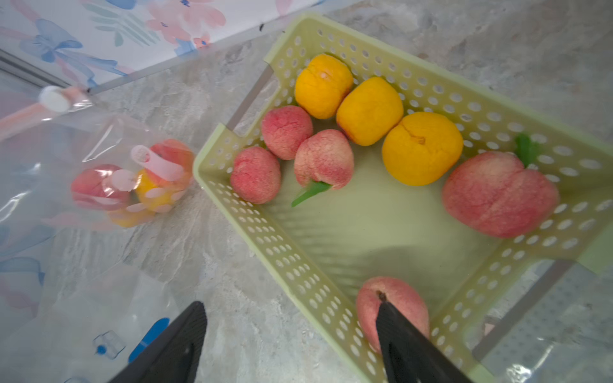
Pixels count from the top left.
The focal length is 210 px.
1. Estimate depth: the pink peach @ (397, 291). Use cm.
18.8 cm
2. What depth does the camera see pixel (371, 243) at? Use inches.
9.8 in
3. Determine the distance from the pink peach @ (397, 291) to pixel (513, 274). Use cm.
8.3 cm
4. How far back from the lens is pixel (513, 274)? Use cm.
16.3 cm
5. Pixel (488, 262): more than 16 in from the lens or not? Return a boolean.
False
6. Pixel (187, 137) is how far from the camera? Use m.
0.385 m
